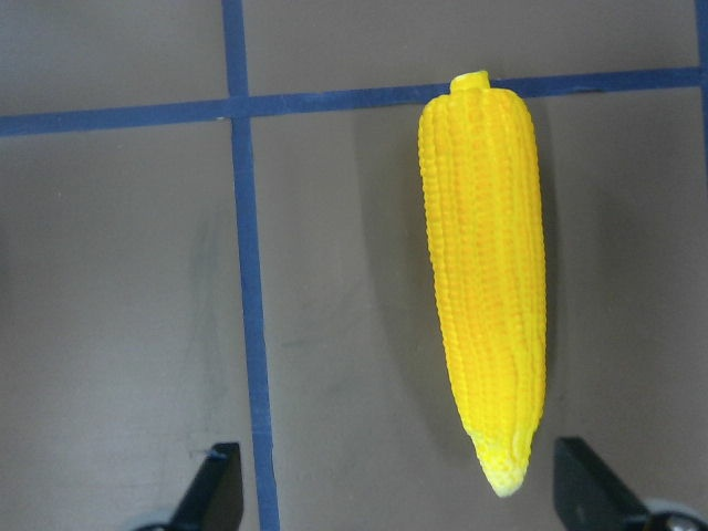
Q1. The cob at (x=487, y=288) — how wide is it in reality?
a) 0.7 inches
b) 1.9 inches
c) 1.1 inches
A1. b

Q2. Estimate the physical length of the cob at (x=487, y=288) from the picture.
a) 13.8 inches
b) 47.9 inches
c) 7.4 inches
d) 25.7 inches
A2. c

